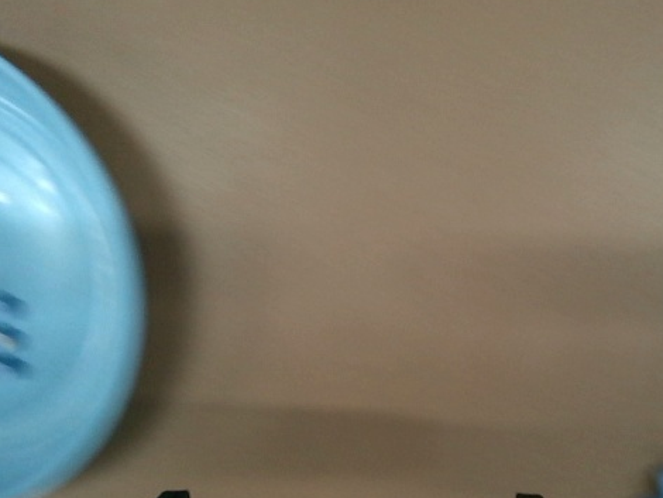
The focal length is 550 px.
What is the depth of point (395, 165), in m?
0.216
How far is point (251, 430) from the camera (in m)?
0.241
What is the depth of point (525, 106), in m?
0.209
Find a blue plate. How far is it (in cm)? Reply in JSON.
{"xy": [35, 268], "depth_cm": 22.8}
